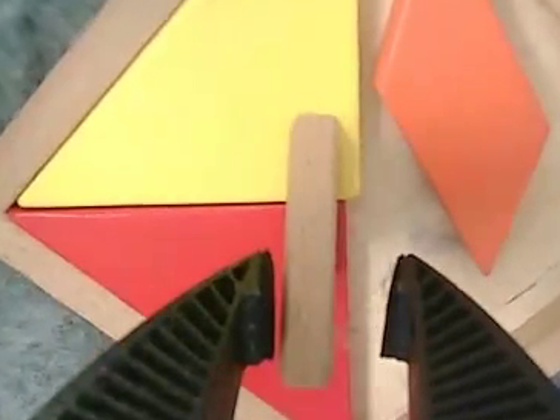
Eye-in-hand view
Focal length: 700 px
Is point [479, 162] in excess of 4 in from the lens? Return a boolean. True
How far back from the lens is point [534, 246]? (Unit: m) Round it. That's 0.16 m.
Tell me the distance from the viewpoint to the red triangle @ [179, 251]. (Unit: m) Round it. Depth: 0.16 m.
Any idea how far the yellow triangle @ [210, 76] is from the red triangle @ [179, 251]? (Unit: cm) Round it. 4 cm or so.
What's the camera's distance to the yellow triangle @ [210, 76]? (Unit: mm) It's about 139 mm away.
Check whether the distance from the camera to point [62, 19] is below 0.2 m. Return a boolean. True
